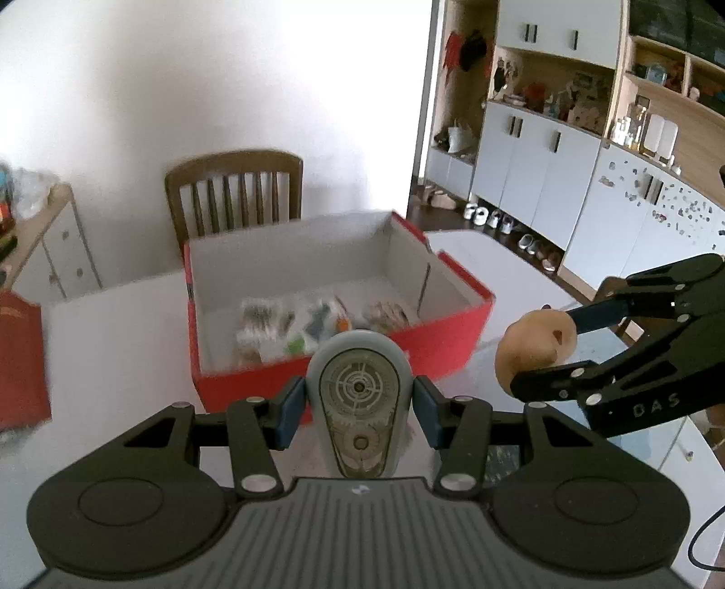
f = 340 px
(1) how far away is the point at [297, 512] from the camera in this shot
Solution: ~5.1 centimeters
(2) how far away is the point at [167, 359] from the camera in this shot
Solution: ~32.7 centimeters
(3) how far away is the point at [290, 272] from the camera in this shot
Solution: ~41.4 centimeters
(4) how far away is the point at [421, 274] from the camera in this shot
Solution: ~38.0 centimeters
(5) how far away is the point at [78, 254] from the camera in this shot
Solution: ~73.3 centimeters
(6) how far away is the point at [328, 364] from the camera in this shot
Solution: ~13.8 centimeters
